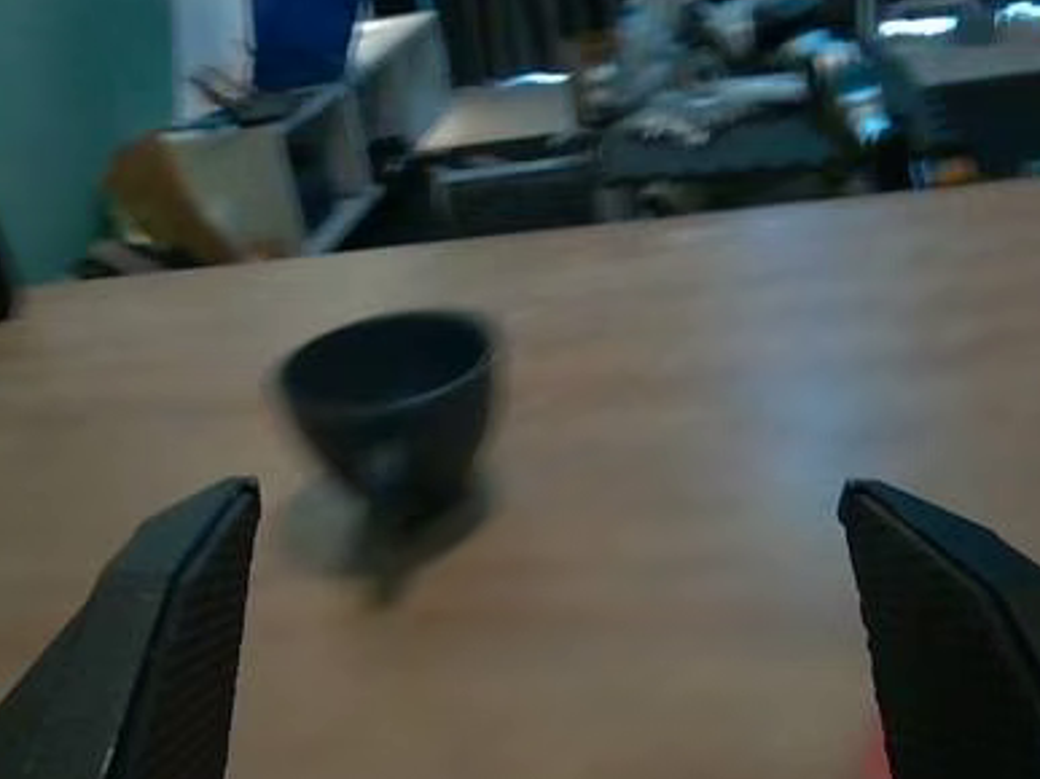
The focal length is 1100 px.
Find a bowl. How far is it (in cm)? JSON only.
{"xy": [396, 441], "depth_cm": 39.1}
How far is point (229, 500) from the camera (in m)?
0.099
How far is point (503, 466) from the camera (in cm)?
45.7
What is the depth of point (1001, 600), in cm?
8.1
